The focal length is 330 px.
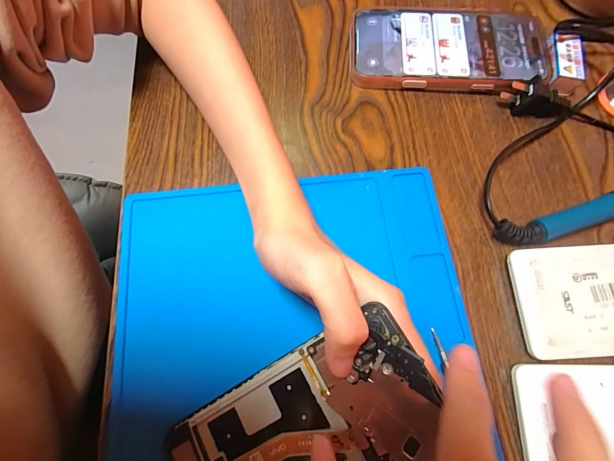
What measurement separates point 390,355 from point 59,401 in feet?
0.923

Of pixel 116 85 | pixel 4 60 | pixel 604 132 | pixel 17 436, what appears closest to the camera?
pixel 4 60

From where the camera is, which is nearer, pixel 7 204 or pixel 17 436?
pixel 7 204

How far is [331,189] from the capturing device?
0.248 m

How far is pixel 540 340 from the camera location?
0.209 meters

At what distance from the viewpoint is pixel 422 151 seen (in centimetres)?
26.3

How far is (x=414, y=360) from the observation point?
0.140 meters

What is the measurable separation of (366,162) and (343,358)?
162mm

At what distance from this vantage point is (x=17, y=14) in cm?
17.9

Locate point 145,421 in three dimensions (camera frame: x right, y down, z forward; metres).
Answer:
(-0.098, 0.116, 0.198)

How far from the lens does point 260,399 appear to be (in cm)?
17.4

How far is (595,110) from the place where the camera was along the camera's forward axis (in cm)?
28.1

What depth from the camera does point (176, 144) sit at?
260 mm

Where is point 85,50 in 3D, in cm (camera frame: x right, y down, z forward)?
(-15.6, -12.6, 23.0)

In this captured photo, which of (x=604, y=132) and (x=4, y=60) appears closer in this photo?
(x=4, y=60)

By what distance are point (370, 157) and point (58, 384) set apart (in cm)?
31.3

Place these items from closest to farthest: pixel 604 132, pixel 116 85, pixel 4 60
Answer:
1. pixel 4 60
2. pixel 604 132
3. pixel 116 85

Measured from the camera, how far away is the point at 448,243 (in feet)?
0.778

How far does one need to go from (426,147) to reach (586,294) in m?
0.148

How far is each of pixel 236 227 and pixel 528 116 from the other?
25.7cm

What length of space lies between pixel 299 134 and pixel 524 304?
0.203m

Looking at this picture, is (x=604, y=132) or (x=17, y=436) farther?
(x=604, y=132)

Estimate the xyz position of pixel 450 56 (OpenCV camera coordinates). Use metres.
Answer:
(0.122, -0.147, 0.277)
